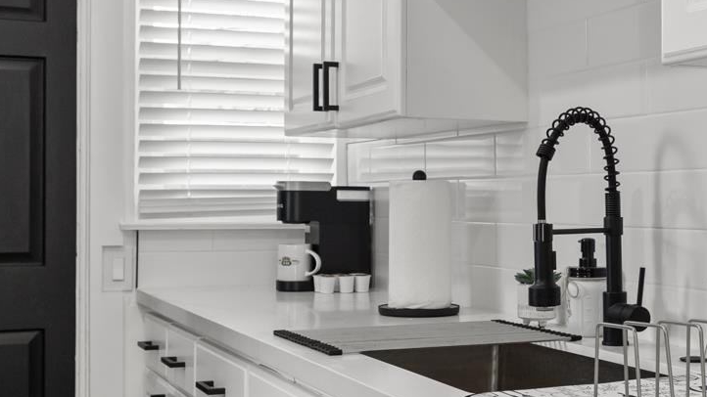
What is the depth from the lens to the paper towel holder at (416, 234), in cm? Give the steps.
Opposite edges: (422, 171), (418, 317)
Real size parallel to the image plane ≈ 33.5 cm
Size in pixels = √((422 − 418)² + (317 − 171)²) = 146 px
Focal length ≈ 1120 px
Distance from the camera = focal length × real size ÷ size in pixels = 1120 × 33.5 ÷ 146 = 257.0 cm
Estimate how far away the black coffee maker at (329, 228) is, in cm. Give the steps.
Opposite edges: (276, 216), (372, 216)
Real size parallel to the image plane ≈ 27.1 cm
Size in pixels = 372 − 276 = 96 px
Distance from the camera = focal length × real size ÷ size in pixels = 1120 × 27.1 ÷ 96 = 316.2 cm
